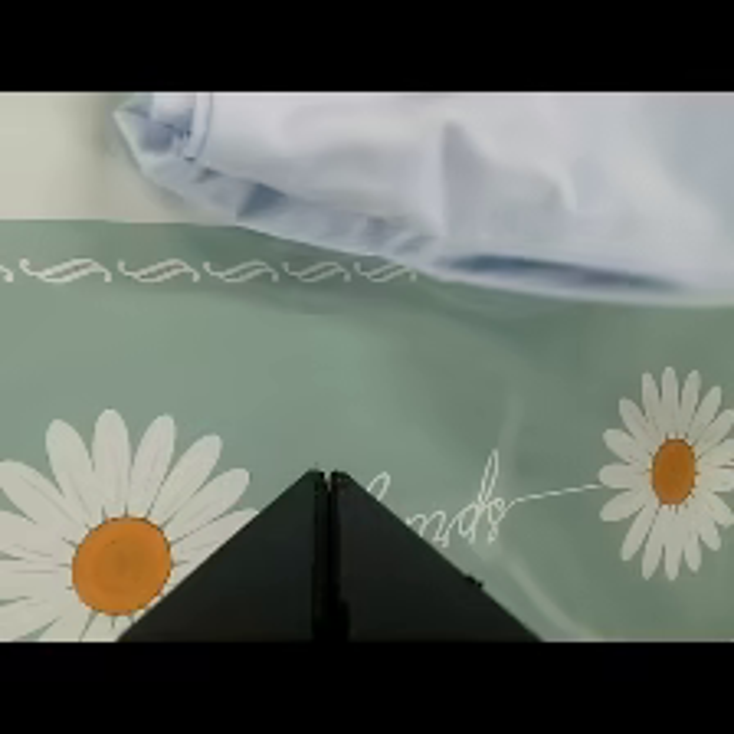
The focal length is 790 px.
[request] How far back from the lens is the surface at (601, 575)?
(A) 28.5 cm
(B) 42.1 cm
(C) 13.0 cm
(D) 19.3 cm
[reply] (B)
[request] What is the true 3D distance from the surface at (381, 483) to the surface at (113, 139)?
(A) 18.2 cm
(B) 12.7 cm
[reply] (A)
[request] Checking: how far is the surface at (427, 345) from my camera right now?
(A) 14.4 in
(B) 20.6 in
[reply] (A)
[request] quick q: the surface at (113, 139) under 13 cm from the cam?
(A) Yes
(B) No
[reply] (B)
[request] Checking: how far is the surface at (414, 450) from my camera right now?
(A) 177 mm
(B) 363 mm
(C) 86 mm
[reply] (B)
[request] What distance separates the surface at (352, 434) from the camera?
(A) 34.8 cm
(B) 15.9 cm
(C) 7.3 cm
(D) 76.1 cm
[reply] (A)
